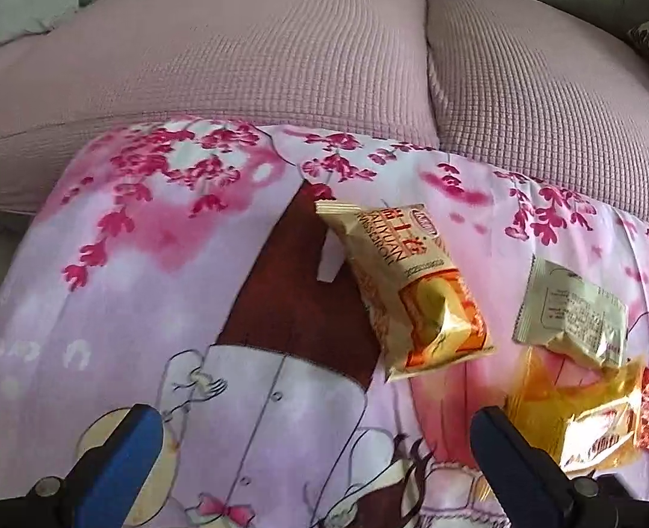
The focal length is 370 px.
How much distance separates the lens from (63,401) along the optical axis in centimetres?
15.7

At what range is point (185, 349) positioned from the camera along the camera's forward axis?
0.575 feet

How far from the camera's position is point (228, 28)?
0.37m

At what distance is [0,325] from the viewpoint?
0.578 feet

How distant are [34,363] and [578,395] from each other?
0.29 meters

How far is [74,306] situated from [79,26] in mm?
582

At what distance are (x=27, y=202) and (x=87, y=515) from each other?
1.693 feet

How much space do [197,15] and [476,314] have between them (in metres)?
0.49

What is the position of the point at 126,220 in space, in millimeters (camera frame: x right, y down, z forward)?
(-129, -31, 217)

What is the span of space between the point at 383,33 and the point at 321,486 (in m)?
0.45

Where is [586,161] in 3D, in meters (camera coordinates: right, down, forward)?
(0.245, -0.103, 0.276)

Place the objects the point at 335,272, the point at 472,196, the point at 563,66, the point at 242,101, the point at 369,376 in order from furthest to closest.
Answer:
1. the point at 563,66
2. the point at 242,101
3. the point at 472,196
4. the point at 335,272
5. the point at 369,376

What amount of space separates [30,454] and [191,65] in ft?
1.23

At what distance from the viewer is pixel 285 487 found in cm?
14.6

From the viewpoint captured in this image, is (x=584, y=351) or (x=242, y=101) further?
(x=242, y=101)

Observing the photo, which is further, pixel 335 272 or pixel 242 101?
pixel 242 101

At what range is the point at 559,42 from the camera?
38.4cm

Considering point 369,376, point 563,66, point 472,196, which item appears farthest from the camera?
point 563,66

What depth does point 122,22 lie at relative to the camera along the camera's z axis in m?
0.41

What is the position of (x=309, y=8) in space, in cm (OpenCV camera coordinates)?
(-1.7, -33.8, 40.2)

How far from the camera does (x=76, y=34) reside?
1.387ft

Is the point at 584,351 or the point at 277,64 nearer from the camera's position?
the point at 584,351

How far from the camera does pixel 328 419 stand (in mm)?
160
